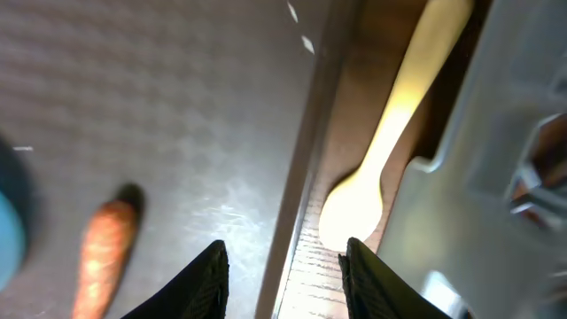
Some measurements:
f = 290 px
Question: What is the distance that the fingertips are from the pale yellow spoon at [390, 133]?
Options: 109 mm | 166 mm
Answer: 109 mm

